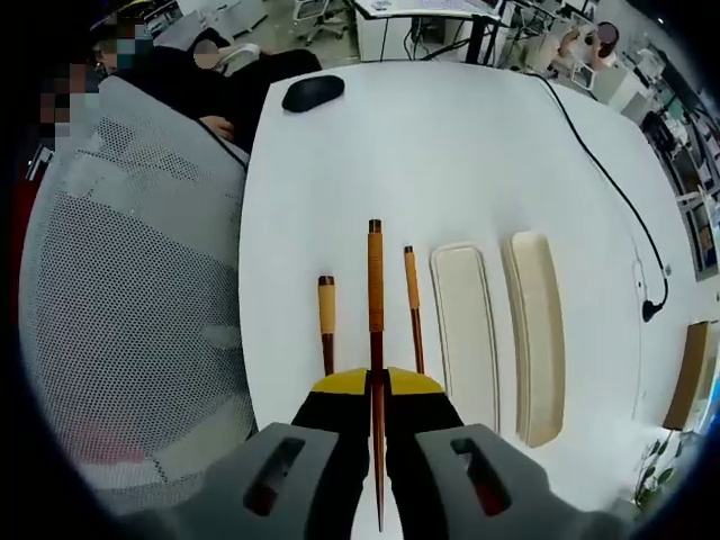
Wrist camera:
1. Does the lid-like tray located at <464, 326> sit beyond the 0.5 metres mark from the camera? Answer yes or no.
No.
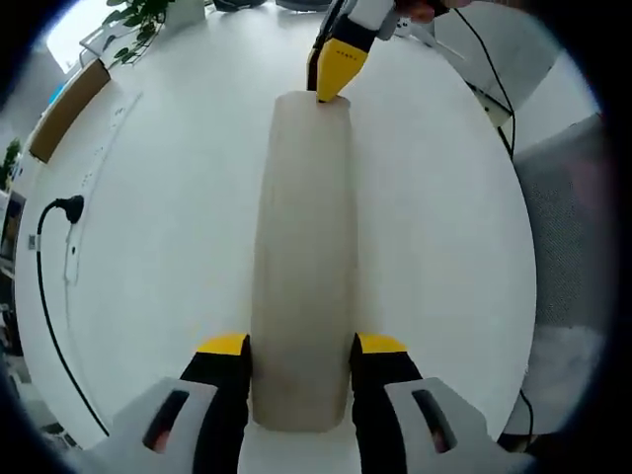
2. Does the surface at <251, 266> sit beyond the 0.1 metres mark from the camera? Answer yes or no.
Yes.
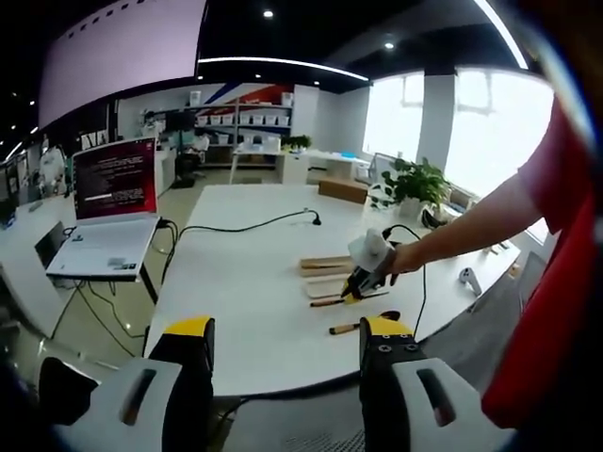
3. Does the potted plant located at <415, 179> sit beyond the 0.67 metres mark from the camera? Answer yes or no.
Yes.
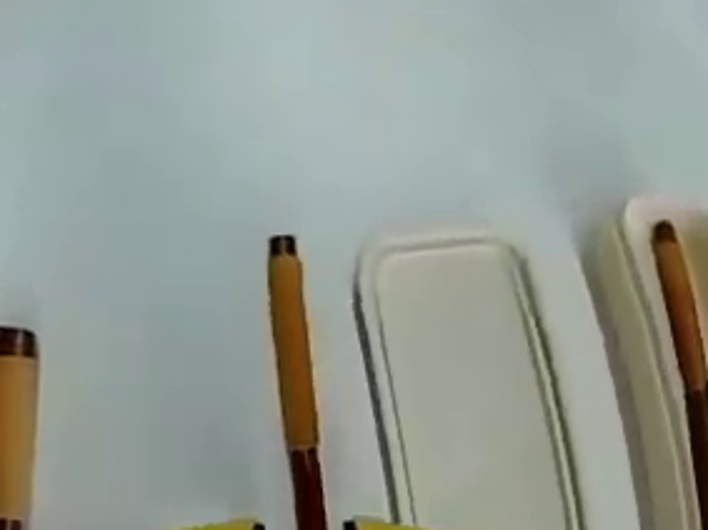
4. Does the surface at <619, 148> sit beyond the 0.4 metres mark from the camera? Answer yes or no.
No.
